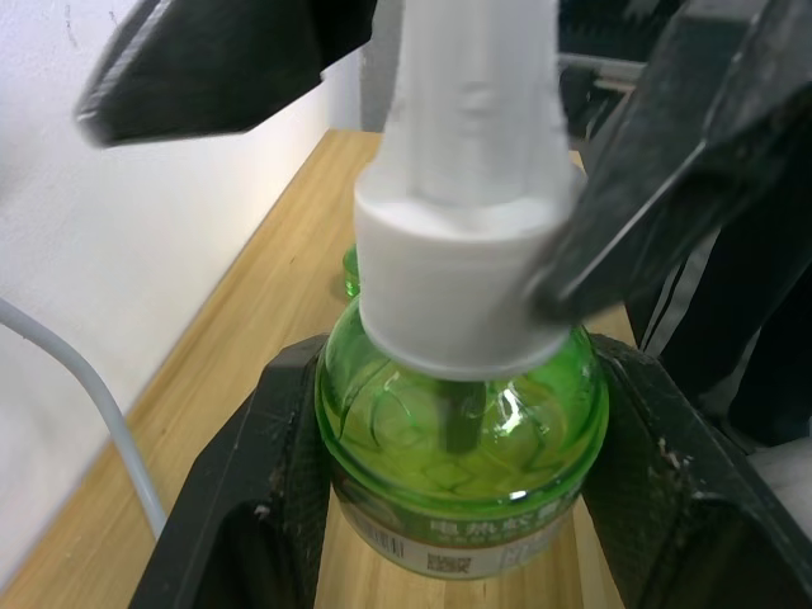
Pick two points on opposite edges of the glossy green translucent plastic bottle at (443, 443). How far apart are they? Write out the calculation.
Physical size ≈ 3.7 cm
Endpoints: (320, 427), (591, 464)
Apparent size = √((591 − 320)² + (464 − 427)²) = 274 px
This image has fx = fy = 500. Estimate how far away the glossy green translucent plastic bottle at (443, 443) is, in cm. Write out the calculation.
Depth = focal length × physical size / apparent size = 500 × 3.7 / 274 = 6.8 cm
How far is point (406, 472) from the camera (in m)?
0.06
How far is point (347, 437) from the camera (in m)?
0.07
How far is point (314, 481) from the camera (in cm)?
6.9
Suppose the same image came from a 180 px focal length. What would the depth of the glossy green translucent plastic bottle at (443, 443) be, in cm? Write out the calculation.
Depth = focal length × physical size / apparent size = 180 × 3.7 / 274 = 2.4 cm
